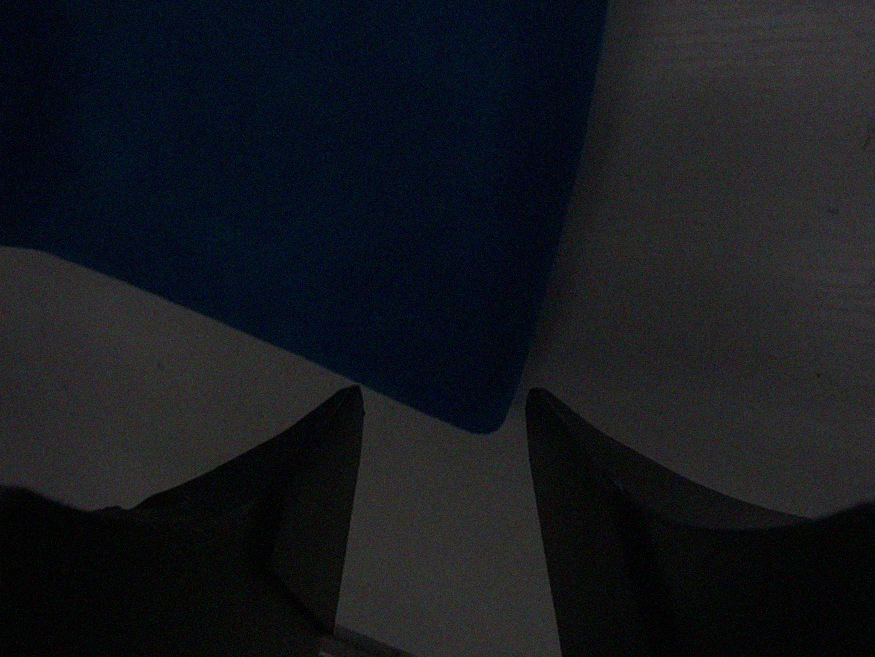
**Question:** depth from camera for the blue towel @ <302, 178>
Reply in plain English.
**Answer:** Along the camera's viewing axis, the blue towel @ <302, 178> is 7.5 inches out.

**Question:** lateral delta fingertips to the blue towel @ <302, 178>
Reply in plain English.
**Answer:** The side-to-side move that centers the gripper on the blue towel @ <302, 178> is 2.0 inches left.

